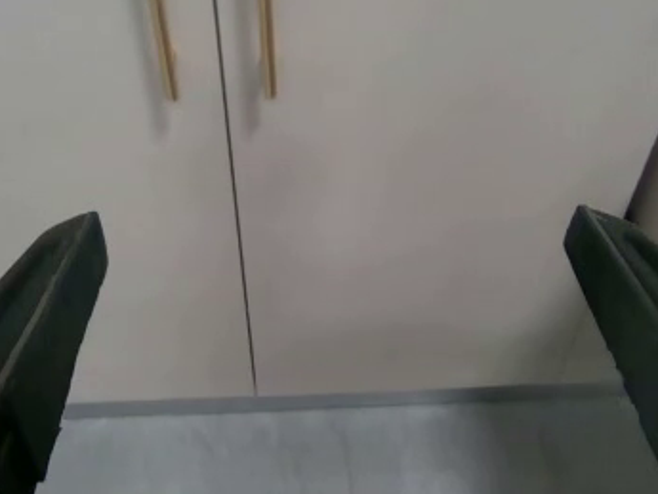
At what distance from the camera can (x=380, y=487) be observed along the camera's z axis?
81.2 centimetres

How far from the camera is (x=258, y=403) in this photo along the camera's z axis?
88.3cm

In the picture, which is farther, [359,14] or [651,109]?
[651,109]

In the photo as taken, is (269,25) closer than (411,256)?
Yes

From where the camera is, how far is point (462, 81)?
52.6 cm

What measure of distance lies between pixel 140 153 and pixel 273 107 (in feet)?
0.41

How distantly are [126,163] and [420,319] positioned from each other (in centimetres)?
36.9

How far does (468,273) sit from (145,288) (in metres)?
0.34

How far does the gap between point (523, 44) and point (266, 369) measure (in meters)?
0.46

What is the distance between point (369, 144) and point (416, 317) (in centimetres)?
24.2

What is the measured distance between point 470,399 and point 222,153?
22.10 inches

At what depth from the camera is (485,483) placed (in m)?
0.82

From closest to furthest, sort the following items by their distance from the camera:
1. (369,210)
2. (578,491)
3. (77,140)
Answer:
(77,140) < (369,210) < (578,491)

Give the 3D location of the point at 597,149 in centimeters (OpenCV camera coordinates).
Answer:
(24.7, -9.0, 58.5)

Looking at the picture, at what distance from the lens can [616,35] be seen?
51.3 cm

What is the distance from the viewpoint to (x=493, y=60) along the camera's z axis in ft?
1.69

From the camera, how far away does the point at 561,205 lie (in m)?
0.62

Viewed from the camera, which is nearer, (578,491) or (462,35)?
(462,35)

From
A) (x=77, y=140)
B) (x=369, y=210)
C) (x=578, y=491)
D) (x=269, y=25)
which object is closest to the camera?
(x=269, y=25)

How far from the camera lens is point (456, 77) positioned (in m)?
0.52

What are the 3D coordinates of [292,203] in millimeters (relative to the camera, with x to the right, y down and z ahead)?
(-36, -42, 591)

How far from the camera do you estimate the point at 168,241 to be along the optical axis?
1.990ft

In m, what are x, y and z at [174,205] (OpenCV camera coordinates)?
(-0.148, -0.040, 0.580)
